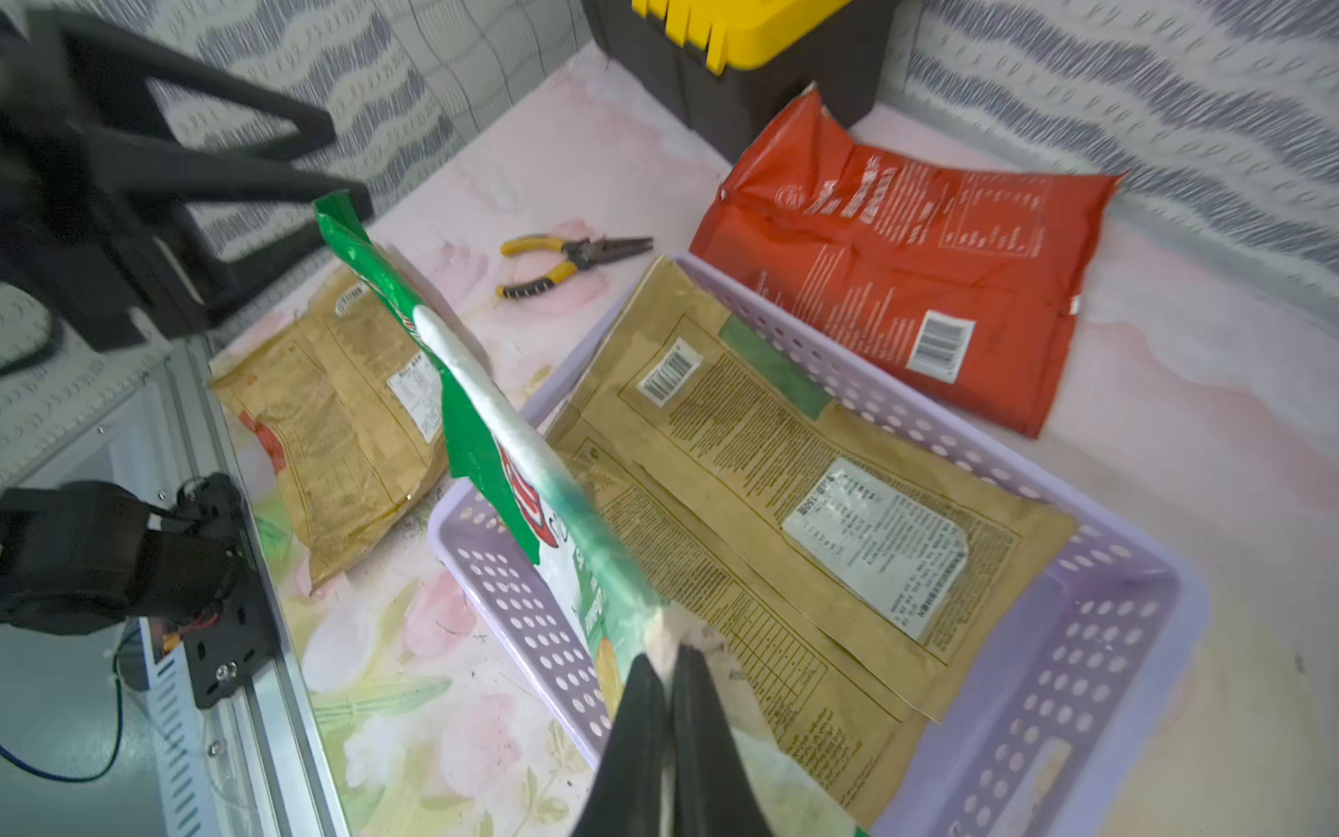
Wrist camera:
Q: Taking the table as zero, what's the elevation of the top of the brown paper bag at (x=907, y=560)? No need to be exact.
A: 9 cm
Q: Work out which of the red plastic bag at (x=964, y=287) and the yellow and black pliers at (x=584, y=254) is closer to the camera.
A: the red plastic bag
